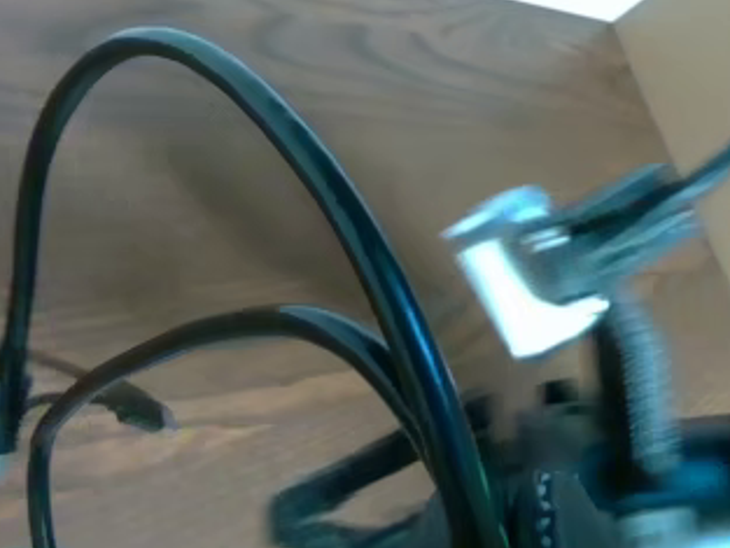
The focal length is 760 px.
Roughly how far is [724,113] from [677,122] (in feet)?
0.20

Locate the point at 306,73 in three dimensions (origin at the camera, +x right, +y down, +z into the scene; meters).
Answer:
(-0.040, -0.148, 0.573)

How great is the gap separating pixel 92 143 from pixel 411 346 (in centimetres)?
41.6

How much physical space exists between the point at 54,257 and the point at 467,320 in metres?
0.28

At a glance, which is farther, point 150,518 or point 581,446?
point 150,518

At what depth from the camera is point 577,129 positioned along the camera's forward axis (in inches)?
30.64

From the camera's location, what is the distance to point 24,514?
14.53 inches

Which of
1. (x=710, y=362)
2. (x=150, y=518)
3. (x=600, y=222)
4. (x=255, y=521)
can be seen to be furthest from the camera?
(x=710, y=362)

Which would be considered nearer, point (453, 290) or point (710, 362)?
point (453, 290)

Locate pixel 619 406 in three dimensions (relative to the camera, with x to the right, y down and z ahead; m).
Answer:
(0.063, 0.033, 0.182)

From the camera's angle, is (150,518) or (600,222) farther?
(150,518)

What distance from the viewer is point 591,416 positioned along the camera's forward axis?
0.643 feet

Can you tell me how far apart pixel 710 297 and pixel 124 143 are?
2.129 feet

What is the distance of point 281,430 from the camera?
1.492ft

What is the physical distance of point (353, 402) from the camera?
1.607 ft

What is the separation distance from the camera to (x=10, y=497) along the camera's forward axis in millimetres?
369

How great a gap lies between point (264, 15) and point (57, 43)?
157mm

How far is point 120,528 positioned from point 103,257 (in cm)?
13.9

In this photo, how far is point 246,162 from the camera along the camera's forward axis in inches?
20.12

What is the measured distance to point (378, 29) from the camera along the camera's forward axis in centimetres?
64.2

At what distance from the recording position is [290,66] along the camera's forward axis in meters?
0.57

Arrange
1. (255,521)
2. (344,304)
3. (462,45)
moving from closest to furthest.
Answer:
(255,521)
(344,304)
(462,45)

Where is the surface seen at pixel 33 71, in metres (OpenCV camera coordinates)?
(-0.177, -0.112, 0.450)
